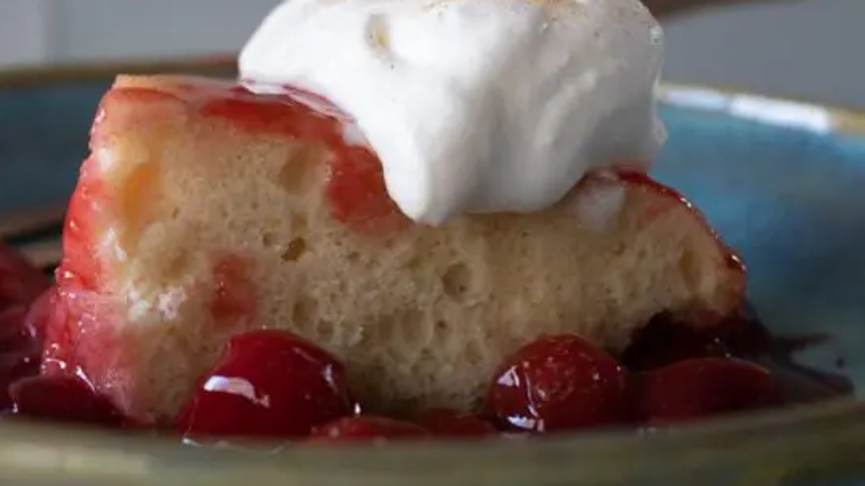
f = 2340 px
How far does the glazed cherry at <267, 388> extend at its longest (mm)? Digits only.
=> 21
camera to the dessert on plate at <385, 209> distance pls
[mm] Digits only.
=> 311
